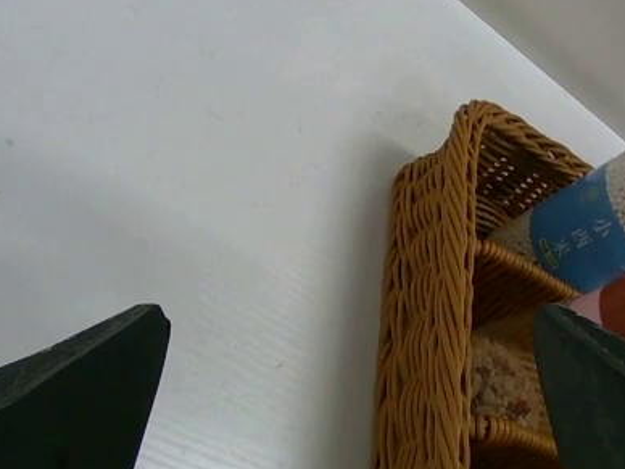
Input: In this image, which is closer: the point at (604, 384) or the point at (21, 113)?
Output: The point at (604, 384).
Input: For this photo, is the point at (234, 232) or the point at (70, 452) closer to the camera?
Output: The point at (70, 452).
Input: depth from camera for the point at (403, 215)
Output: Approximately 0.331 m.
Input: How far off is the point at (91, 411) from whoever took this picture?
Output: Approximately 0.116 m.
